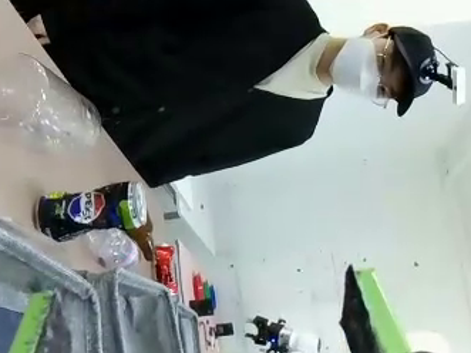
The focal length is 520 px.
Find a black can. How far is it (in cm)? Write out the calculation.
Position in the image: (115, 205)
Opposite edges: (35, 219), (145, 204)
Span in the image = √((145 - 35)² + (219 - 204)²) = 111 px
Physical span ≈ 13.3 cm
Distance from the camera = focal length · physical span / span in the image = 520 · 13.3 / 111 = 62.3 cm
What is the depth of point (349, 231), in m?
3.74
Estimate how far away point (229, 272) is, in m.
3.86
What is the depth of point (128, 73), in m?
1.00
